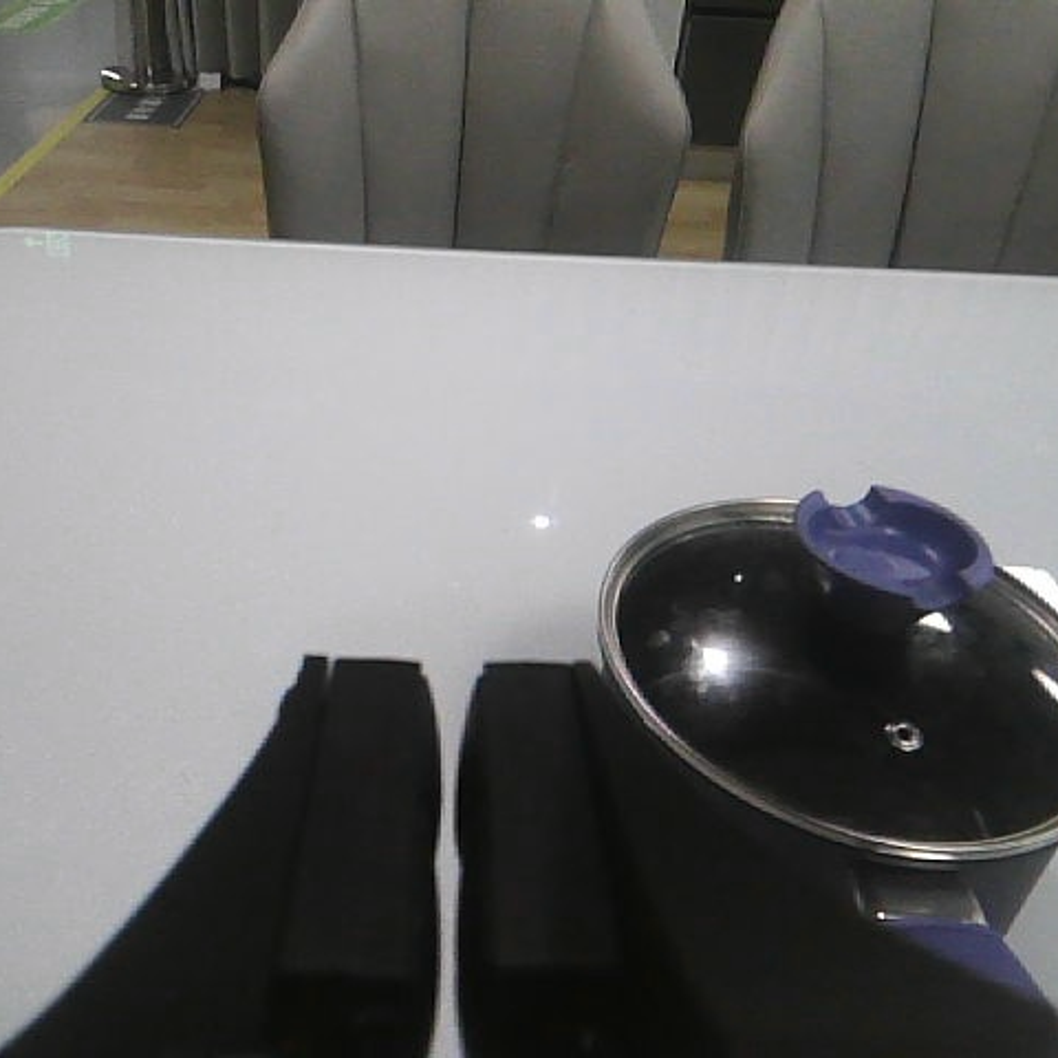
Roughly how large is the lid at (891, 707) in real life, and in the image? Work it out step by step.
Real size ~ 16.6 cm
Endpoints: (688, 511), (1036, 846)
Size in the image = sqrt((1036 - 688)**2 + (846 - 511)**2) = 483 px
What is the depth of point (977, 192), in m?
1.266
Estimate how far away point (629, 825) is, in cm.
8.4
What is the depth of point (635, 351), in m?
0.737
